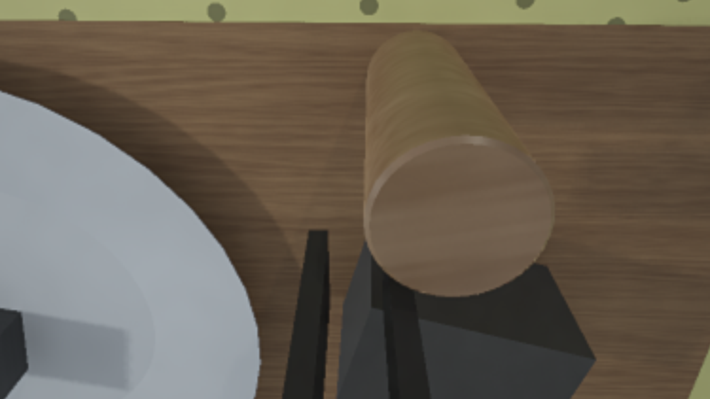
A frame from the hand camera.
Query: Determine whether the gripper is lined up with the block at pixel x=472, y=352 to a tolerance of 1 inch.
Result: no
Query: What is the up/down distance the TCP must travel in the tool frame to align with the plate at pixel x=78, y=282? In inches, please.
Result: 2.1 inches down
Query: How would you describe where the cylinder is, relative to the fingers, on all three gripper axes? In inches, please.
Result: 0.6 inches to the right, 1.7 inches up, 1.3 inches back
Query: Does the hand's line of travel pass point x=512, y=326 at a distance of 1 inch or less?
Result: no
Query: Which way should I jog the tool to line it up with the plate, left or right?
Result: left
